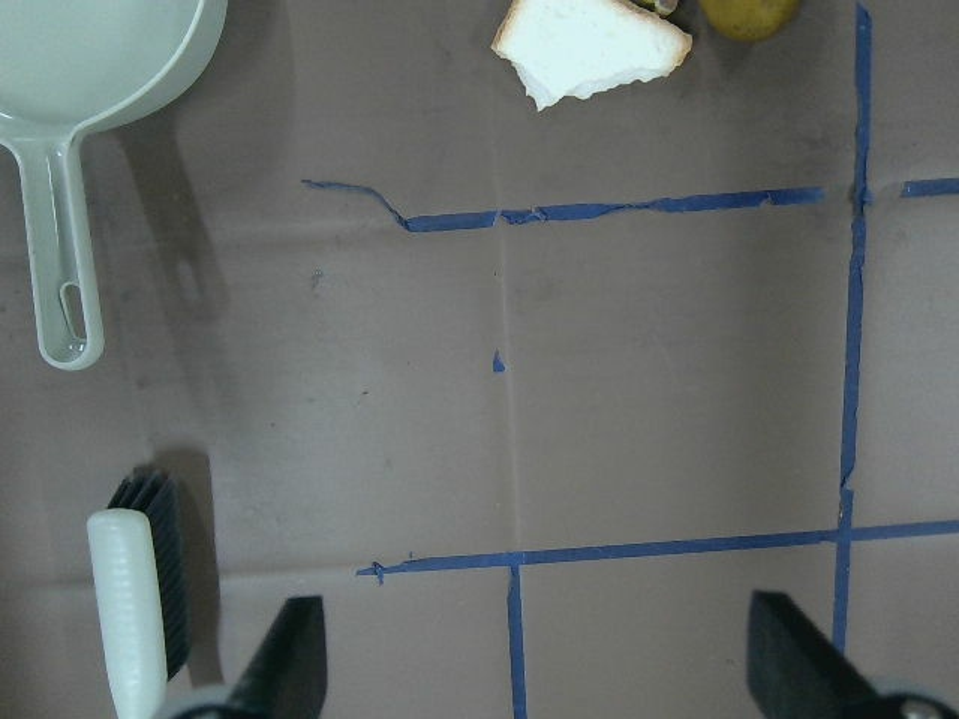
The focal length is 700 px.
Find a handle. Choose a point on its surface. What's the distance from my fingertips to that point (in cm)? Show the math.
Where the fingertips would meet: pixel (533, 610), depth ~ 16.0 cm
Handle: pixel (51, 179), depth ~ 38.0 cm
Forward = object depth - fingertip depth = 38.0 - 16.0 = 22.0 cm
Right of the fingertips ~ -24.8 cm
Down from the fingertips ~ -15.7 cm
Total distance = sqrt(forward**2 + right**2 + down**2) = sqrt(22.0**2 + (-24.8)**2 + (-15.7)**2) = 36.7 cm
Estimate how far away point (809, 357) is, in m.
0.47
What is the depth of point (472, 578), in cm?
50.2
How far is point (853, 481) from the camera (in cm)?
48.9
